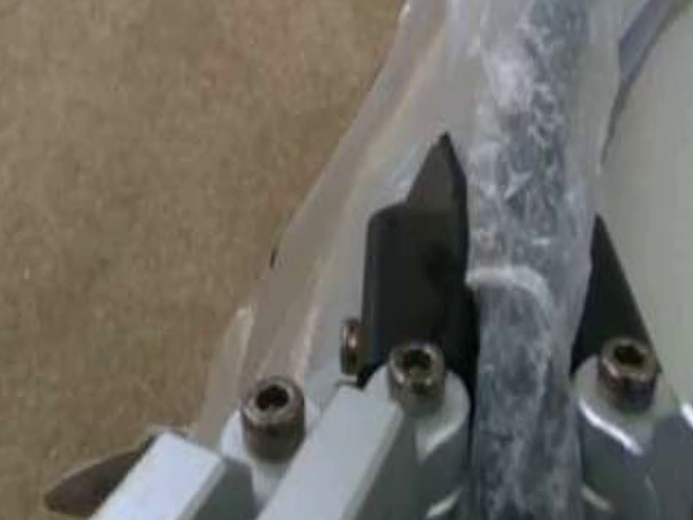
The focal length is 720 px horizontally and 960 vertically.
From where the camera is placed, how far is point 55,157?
0.475 metres

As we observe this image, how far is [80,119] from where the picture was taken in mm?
492

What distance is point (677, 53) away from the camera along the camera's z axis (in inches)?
6.16

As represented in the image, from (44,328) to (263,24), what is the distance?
23.7 cm

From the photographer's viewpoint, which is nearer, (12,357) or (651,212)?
(651,212)

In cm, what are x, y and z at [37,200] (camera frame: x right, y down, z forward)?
(-19.2, -2.9, 46.0)

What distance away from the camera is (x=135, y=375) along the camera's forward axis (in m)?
0.422

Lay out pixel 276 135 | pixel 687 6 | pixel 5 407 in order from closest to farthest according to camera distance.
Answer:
pixel 687 6, pixel 5 407, pixel 276 135

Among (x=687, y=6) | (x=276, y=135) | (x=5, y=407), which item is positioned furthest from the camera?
(x=276, y=135)

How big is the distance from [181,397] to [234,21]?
23.7cm

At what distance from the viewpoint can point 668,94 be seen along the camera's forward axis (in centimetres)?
15.7

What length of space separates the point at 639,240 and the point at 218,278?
0.333 m

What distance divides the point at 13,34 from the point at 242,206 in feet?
0.631

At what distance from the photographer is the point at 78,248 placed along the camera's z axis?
0.450 m

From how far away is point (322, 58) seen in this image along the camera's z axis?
54.9cm

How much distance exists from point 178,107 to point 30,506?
8.57 inches

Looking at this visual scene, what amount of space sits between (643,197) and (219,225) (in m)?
0.348

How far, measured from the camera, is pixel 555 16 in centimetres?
11.0

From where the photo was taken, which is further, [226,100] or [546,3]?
[226,100]

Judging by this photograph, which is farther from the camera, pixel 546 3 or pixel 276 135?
pixel 276 135

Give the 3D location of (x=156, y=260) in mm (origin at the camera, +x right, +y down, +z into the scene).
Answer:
(-117, 0, 455)

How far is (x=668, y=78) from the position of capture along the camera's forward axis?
15.7cm

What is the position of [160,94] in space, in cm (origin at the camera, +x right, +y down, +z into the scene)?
(-13.0, -8.8, 51.0)
